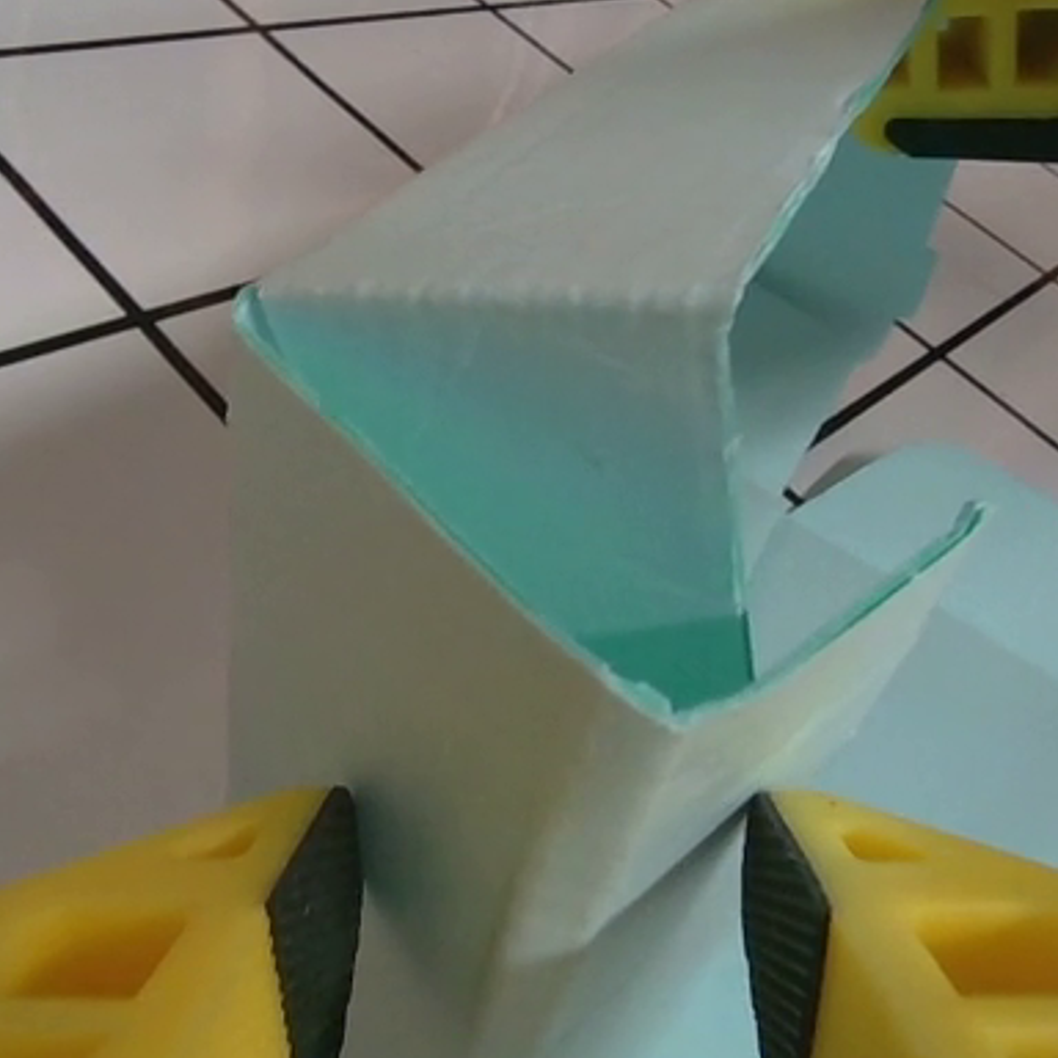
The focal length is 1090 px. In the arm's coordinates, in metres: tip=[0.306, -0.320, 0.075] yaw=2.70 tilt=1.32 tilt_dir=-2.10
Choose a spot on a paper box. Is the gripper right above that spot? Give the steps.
Paper box: pixel (513, 411)
Going straight down, the gripper lands at: (551, 841)
Offset right in the image: about -0.017 m
Offset up in the image: about 0.010 m
Image right, in the arm's axes = (cos(yaw), sin(yaw)) = (cos(2.70), sin(2.70)) = (-0.904, 0.427)
Image up, in the arm's axes = (-sin(yaw), cos(yaw)) = (-0.427, -0.904)
Move = offset right * image right + offset up * image up = -0.017 * (-0.904, 0.427) + 0.010 * (-0.427, -0.904) = (0.011, -0.016) m
New position = tip + move = (0.306, -0.320) + (0.011, -0.016) = (0.317, -0.336) m
Length of the move = sqrt(0.011^2 + (-0.016)^2) = 0.019 m
Lined up (within 0.02 m)? 0.019 < 0.02, so yes
